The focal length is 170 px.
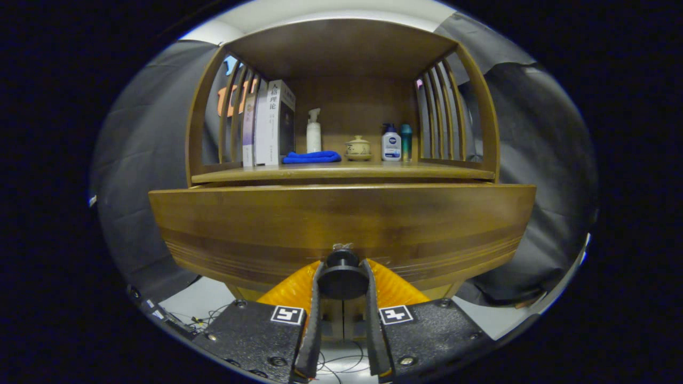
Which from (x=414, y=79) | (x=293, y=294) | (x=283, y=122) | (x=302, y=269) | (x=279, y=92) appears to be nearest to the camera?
(x=293, y=294)

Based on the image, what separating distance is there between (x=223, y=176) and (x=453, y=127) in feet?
1.663

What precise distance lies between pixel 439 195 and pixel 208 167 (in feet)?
1.282

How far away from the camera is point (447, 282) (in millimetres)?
153

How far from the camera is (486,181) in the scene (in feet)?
0.727

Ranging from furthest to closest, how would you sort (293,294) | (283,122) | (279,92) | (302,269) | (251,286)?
(283,122), (279,92), (251,286), (302,269), (293,294)

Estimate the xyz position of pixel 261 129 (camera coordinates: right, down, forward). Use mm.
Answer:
(-221, -193, 376)

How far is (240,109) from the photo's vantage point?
0.355 m

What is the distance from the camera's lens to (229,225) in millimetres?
124

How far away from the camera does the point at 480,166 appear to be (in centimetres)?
25.0

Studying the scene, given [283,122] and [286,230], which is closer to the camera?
[286,230]

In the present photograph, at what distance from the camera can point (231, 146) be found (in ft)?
1.143

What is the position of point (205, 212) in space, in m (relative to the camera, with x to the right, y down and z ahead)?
(-0.134, 0.020, 0.121)

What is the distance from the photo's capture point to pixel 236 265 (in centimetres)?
13.5

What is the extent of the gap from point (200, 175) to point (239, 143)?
184 millimetres

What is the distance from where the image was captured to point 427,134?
1.600ft

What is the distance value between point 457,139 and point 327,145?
1.317 feet

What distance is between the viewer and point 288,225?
4.95 inches

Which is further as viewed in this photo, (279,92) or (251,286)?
(279,92)

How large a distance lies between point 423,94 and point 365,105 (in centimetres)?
21.7

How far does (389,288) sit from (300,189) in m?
0.097

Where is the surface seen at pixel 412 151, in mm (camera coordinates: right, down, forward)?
(233, -172, 557)

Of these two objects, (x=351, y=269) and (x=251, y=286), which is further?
(x=251, y=286)
